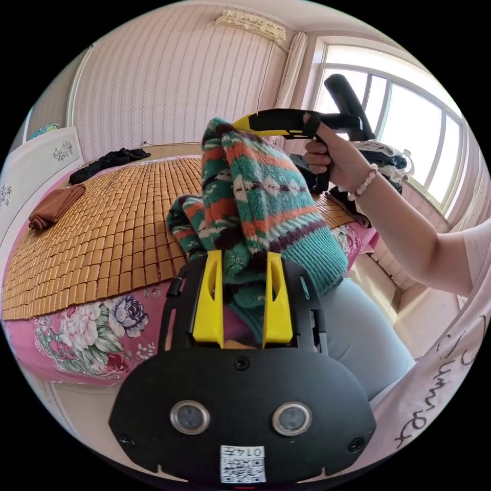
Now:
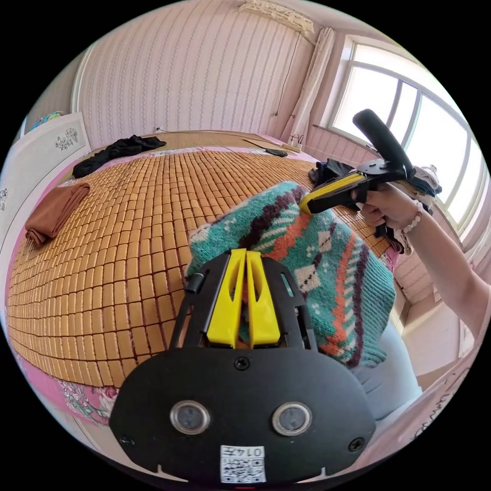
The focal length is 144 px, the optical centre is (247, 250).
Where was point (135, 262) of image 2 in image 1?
[115, 226]
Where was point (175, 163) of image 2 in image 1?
[155, 168]
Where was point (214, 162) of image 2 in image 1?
[187, 165]
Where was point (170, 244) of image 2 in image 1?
[140, 215]
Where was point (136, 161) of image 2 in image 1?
[124, 169]
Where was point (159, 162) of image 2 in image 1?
[143, 169]
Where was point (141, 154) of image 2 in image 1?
[129, 163]
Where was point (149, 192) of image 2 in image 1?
[132, 188]
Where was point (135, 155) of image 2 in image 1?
[123, 164]
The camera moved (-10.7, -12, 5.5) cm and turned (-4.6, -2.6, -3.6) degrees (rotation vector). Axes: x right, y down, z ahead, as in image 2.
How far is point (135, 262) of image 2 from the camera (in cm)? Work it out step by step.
Match in image 1: (115, 226)
Lens distortion: too large to triangulate
Depth by eye: about 21.0 cm
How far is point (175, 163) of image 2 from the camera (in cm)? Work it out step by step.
Match in image 1: (155, 168)
Lens distortion: too large to triangulate
Depth by eye: about 50.5 cm
